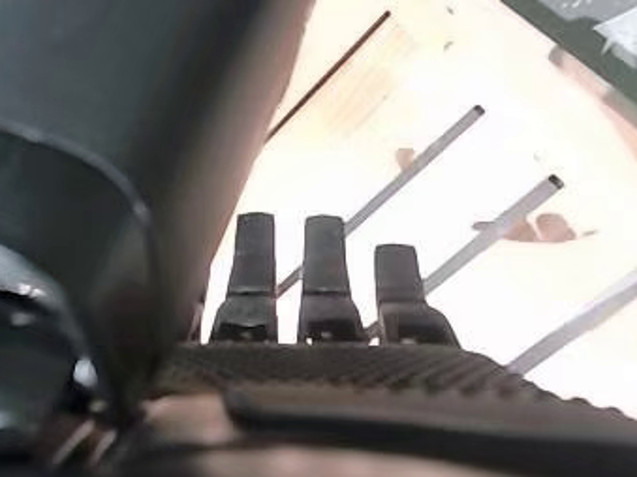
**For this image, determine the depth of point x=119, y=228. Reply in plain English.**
Point x=119, y=228 lies at roughly 5.3 centimeters from the camera.

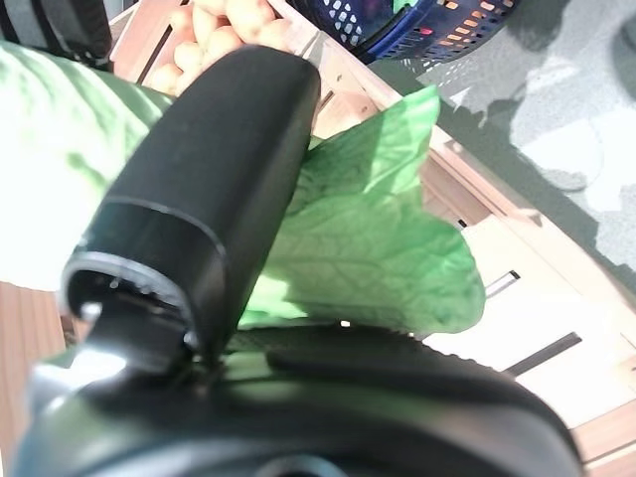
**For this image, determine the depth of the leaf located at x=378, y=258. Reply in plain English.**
The leaf located at x=378, y=258 lies at roughly 9.5 centimeters from the camera.

